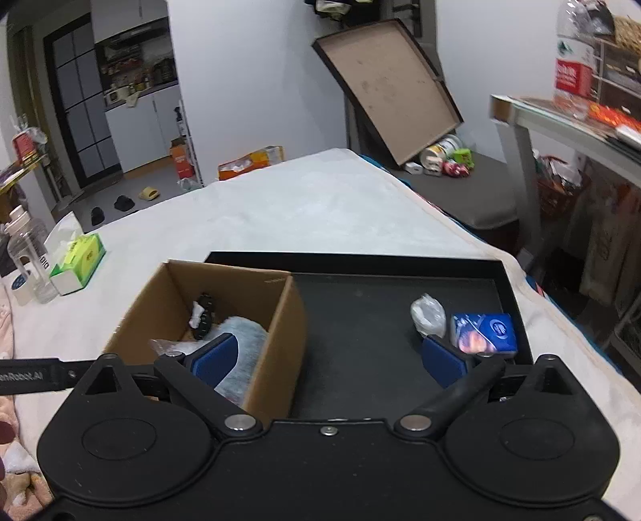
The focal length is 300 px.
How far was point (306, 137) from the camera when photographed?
163.4cm

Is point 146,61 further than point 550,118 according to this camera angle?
Yes

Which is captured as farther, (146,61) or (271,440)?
(146,61)

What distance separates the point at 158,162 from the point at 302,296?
2660 mm

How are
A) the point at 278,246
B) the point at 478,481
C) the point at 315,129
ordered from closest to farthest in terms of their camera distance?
1. the point at 478,481
2. the point at 278,246
3. the point at 315,129

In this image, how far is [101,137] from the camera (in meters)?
2.25

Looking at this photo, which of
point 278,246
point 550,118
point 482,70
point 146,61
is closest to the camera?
point 550,118

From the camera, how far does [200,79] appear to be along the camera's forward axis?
121.0cm

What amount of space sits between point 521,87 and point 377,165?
519mm

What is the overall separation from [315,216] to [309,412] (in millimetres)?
363

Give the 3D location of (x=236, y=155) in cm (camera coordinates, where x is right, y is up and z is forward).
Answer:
(-51.2, 59.2, 152.0)

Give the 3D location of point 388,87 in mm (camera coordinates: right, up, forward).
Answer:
(165, 489, 720)

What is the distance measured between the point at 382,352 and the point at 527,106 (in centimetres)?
38.1

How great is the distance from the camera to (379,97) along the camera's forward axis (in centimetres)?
70.8

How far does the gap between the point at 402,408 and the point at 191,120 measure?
159.2 cm

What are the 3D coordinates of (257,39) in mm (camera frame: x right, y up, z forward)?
(-370, 1151, 1189)

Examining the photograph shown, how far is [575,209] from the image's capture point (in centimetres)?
60.3

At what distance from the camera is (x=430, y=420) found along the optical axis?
0.184 feet

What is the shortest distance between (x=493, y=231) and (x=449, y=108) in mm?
519

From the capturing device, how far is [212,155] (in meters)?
1.47

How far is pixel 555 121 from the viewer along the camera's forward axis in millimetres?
263

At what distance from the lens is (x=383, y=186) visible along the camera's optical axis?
59.0 cm

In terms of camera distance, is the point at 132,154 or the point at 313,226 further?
the point at 132,154
